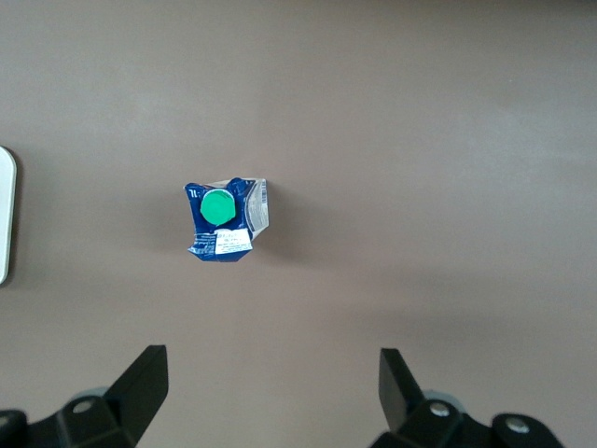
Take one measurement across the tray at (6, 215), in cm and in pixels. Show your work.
True size ≈ 18.9 cm
Edges: (8, 150), (8, 274)
Size in pixels = 274 - 150 = 124 px
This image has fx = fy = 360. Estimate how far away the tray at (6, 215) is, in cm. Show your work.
Distance = focal length * true size / size in pixels = 360 * 18.9 / 124 = 54.9 cm
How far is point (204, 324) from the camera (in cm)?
56.5
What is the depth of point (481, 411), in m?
0.589
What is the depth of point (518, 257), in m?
0.555
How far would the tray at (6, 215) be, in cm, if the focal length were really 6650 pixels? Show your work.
Distance = focal length * true size / size in pixels = 6650 * 18.9 / 124 = 1013.6 cm
